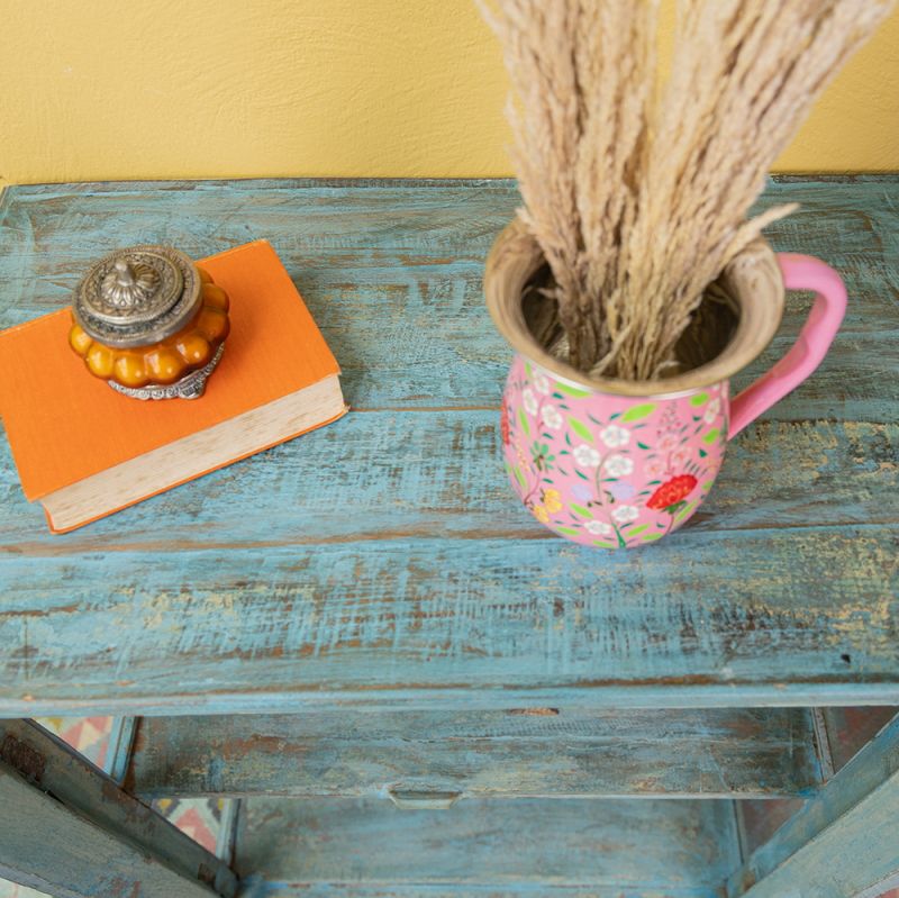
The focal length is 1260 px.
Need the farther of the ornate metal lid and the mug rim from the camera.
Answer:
The ornate metal lid
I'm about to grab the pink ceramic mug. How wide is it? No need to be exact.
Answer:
Approximately 19 cm
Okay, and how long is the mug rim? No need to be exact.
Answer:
Approximately 14 cm
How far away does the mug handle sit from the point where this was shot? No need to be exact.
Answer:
Approximately 62 cm
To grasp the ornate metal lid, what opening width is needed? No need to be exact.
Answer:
Approximately 7 cm
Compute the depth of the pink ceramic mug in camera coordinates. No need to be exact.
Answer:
Approximately 60 cm
